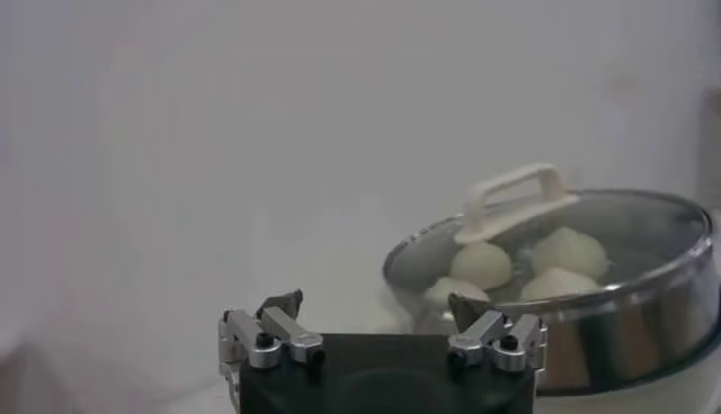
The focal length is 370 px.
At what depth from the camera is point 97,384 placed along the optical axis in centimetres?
66.8

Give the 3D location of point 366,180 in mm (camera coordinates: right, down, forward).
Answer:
(8, -53, 701)

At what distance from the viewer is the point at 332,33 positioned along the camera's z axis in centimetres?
66.2

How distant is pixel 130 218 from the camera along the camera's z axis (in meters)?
0.642

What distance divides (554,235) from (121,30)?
73.0 centimetres

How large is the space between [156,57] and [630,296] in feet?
2.364

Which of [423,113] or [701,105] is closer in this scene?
[423,113]

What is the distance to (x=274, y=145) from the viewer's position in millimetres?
668

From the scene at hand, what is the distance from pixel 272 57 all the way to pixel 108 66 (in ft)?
0.878

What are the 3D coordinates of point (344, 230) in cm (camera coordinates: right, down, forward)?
(-3.4, 4.1, 70.7)

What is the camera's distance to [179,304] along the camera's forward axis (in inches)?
26.51

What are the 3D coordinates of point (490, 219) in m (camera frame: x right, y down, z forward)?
(0.162, 0.014, 0.467)

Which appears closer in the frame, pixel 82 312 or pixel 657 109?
pixel 82 312

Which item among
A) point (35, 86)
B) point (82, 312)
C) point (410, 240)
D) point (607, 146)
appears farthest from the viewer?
point (607, 146)

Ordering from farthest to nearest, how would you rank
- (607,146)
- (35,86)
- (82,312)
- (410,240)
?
1. (607,146)
2. (82,312)
3. (35,86)
4. (410,240)

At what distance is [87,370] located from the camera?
66.1 cm

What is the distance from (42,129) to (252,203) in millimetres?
356

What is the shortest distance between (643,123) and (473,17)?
1.355 feet

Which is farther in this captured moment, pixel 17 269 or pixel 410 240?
pixel 17 269

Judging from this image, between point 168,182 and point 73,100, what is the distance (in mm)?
196

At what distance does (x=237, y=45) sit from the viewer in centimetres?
63.9

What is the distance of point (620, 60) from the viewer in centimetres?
72.1

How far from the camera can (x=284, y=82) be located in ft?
2.162
